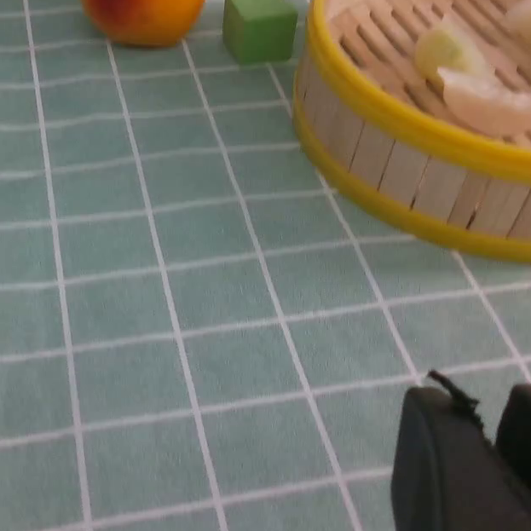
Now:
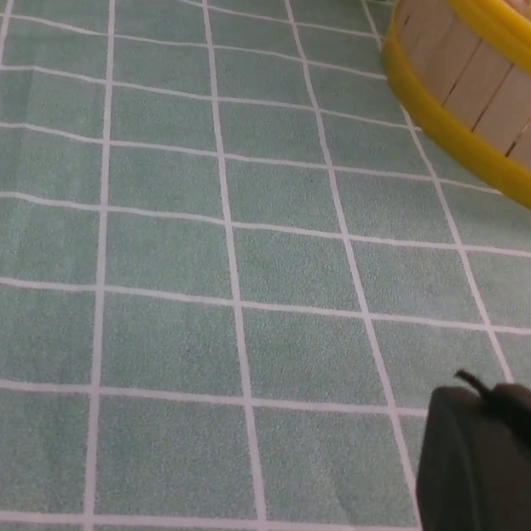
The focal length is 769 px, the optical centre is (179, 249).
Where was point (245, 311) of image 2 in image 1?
[204, 416]
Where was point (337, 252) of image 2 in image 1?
[277, 337]
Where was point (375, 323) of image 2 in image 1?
[317, 398]
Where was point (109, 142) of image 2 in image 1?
[63, 283]
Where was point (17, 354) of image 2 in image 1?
[19, 509]
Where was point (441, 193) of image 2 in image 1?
[361, 253]
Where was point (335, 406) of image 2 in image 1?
[291, 488]
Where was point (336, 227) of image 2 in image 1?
[272, 313]
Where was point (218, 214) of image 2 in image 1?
[168, 328]
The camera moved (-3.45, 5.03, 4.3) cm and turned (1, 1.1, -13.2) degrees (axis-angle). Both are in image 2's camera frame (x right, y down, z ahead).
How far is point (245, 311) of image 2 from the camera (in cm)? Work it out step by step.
Match in image 1: (204, 416)
Lens distortion: small
Without the rotation = (204, 416) rotated by (-1, -1.1, 13.2) degrees = (149, 430)
Disparity in y = 430 - 311 = 119 px
Pixels from centre = 430 - 249 = 181 px
Depth = (focal length × move down - pixels from centre × move ahead) / disparity = (769 × 5.03 - 181 × 4.3) / 119 = (3868.07 - 778.3) / 119 = 3089.77 / 119 = 26.0 cm
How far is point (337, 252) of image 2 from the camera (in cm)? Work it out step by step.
Match in image 1: (277, 337)
Lens distortion: small
Without the rotation = (277, 337) rotated by (-1, -1.1, 13.2) degrees = (238, 369)
Disparity in y = 369 - 252 = 117 px
Pixels from centre = 369 - 249 = 120 px
Depth = (focal length × move down - pixels from centre × move ahead) / disparity = (769 × 5.03 - 120 × 4.3) / 117 = (3868.07 - 516) / 117 = 3352.07 / 117 = 28.7 cm
